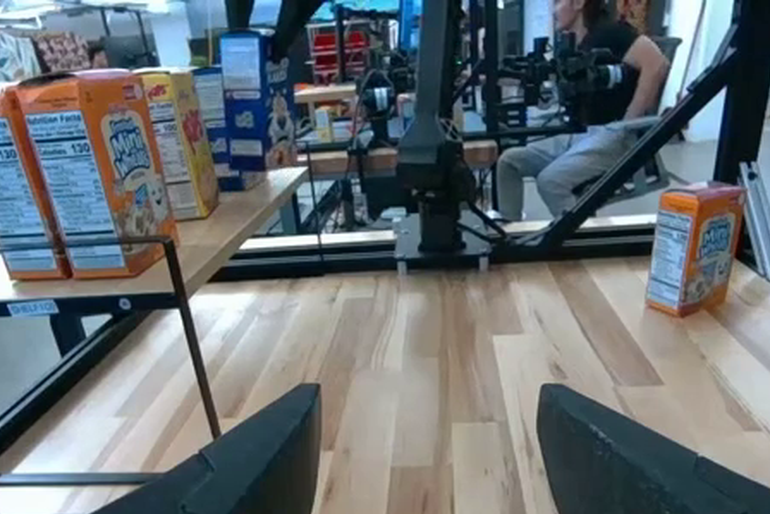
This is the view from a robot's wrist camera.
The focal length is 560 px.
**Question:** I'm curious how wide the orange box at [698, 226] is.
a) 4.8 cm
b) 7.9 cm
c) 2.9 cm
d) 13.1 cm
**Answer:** b

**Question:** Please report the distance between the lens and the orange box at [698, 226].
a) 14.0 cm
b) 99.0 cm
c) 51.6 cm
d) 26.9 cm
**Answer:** c

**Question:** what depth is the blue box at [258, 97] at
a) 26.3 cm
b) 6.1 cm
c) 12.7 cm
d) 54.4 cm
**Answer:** d

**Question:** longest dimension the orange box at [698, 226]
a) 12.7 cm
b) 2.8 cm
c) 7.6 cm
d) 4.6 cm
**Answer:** a

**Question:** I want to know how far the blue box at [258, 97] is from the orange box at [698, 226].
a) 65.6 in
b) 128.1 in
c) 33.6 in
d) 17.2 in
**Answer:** d

